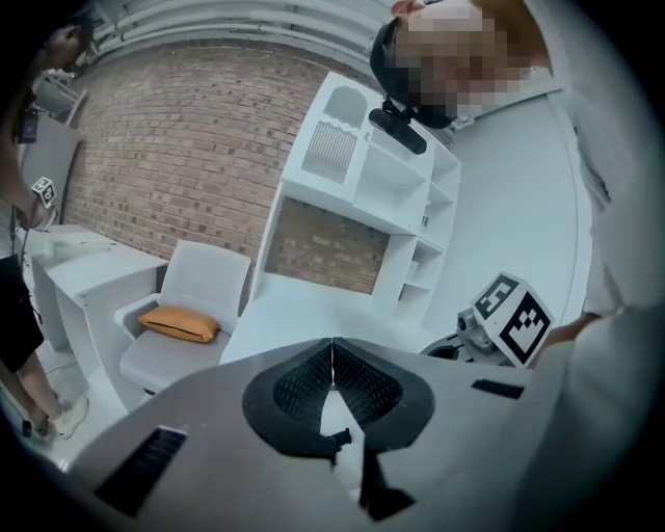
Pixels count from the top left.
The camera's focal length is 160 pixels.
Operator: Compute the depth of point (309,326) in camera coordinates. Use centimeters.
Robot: Point (309,326) sits about 54.3 cm away.
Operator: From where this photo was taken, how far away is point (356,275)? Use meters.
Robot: The depth is 1.038 m.
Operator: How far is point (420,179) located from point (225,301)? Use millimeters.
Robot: ~1223 mm
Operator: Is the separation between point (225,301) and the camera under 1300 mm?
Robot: Yep.
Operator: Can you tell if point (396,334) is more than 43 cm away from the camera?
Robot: Yep.
